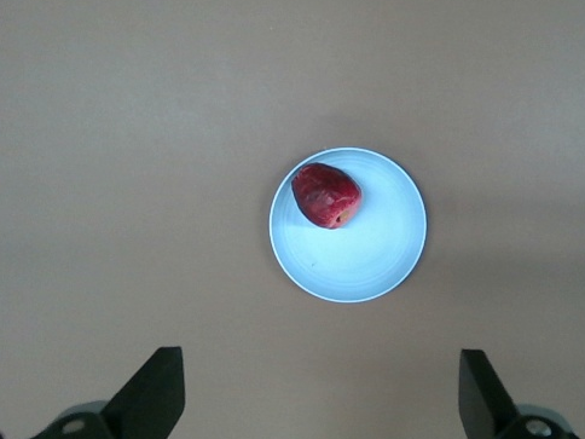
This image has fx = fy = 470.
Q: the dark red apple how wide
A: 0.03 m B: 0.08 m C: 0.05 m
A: B
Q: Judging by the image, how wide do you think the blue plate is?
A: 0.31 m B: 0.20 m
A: B
